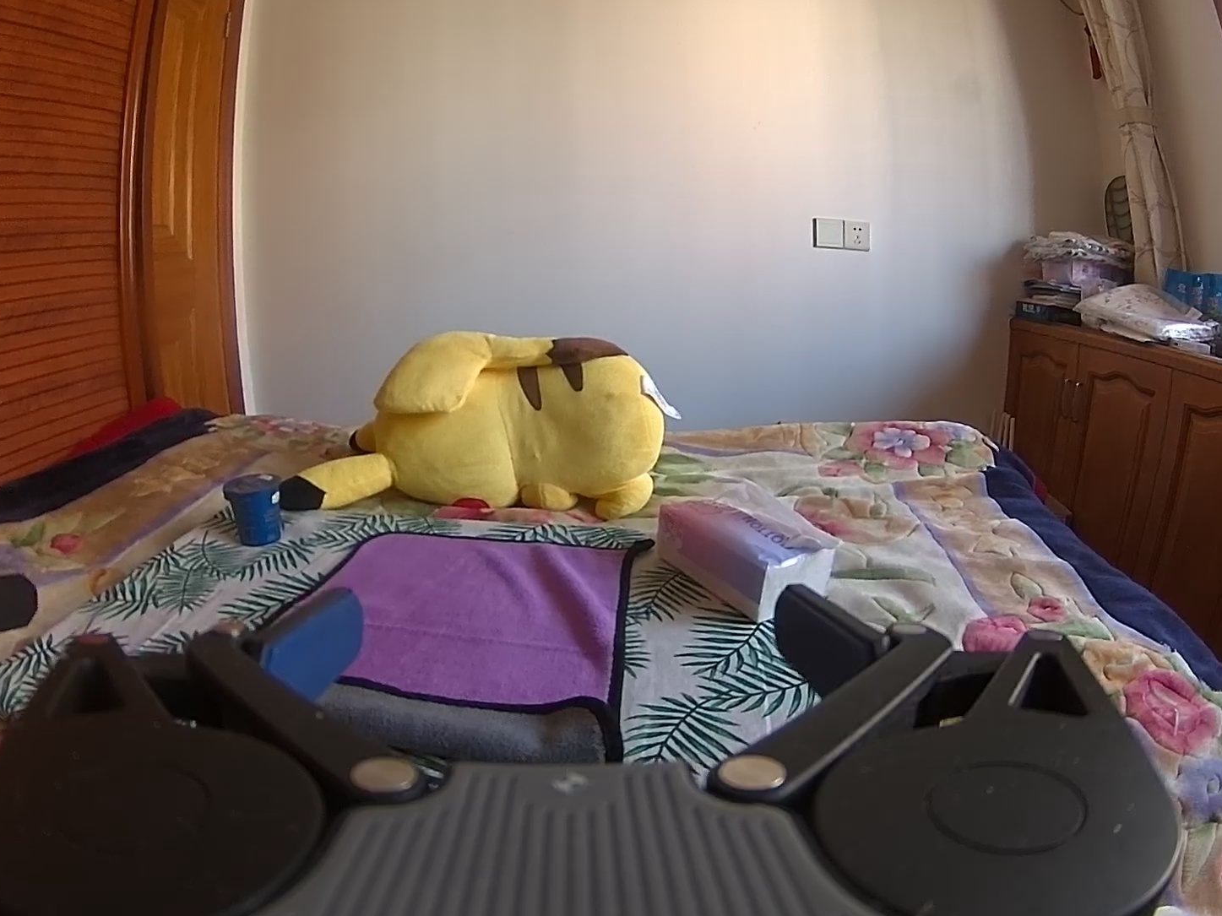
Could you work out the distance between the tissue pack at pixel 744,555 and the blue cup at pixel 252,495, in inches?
19.2 in

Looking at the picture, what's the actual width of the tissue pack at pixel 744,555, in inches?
3.5 in

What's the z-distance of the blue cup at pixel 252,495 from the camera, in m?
0.596 m

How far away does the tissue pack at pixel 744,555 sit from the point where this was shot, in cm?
49.0 cm

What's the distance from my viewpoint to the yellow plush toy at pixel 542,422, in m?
0.777 m

